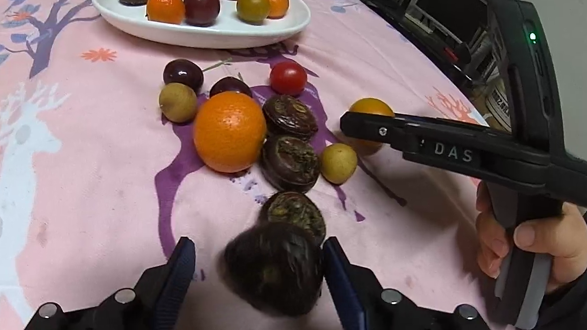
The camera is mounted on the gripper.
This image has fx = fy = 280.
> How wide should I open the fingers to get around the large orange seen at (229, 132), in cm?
3.9
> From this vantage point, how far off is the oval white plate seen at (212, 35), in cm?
20.0
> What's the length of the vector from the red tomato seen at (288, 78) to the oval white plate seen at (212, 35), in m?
0.071
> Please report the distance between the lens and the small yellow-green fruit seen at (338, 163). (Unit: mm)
167
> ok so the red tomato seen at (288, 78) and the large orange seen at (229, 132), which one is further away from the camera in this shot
red tomato
